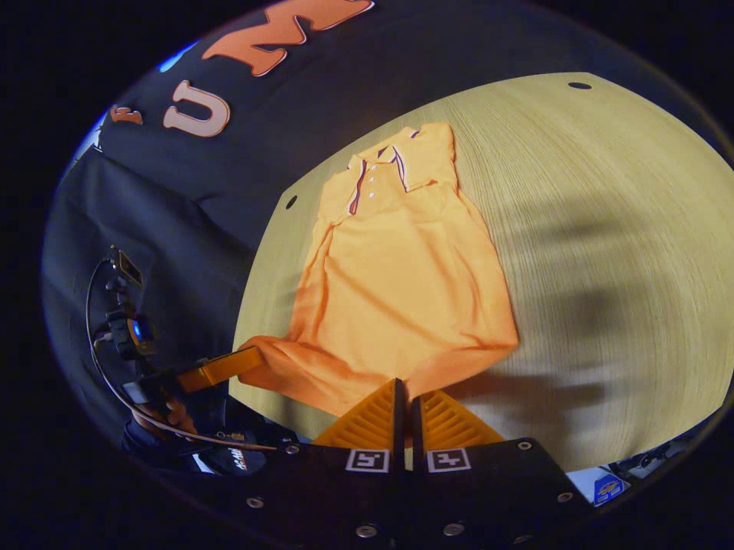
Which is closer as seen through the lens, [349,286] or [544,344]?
[544,344]

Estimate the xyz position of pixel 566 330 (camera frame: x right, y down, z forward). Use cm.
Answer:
(14.4, 4.6, 13.0)

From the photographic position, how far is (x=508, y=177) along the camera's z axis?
22.0 cm

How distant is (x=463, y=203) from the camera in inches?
9.36

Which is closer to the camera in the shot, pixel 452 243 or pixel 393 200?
pixel 452 243

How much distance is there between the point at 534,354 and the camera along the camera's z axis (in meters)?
0.14

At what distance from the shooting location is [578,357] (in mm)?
116

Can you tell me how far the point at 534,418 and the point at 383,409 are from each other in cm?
11.6

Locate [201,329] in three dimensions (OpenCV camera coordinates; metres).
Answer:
(-0.803, 0.281, 0.952)

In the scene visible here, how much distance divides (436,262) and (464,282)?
0.04 meters

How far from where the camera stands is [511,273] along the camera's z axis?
0.590ft

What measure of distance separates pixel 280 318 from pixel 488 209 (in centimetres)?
36.1

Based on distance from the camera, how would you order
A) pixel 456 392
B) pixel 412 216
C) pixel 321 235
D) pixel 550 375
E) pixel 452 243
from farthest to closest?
pixel 321 235, pixel 412 216, pixel 452 243, pixel 456 392, pixel 550 375

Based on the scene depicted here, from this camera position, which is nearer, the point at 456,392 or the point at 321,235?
the point at 456,392

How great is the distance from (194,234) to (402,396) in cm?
93.9

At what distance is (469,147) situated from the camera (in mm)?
283

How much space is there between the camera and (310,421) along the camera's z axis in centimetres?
25.4

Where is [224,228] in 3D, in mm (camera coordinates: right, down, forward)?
(-524, -190, 771)

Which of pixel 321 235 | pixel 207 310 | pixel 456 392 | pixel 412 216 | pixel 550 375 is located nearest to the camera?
pixel 550 375

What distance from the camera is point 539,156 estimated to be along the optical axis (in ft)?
0.66

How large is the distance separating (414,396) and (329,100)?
63.6 centimetres

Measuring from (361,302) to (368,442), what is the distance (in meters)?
0.19

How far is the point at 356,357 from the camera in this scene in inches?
9.34
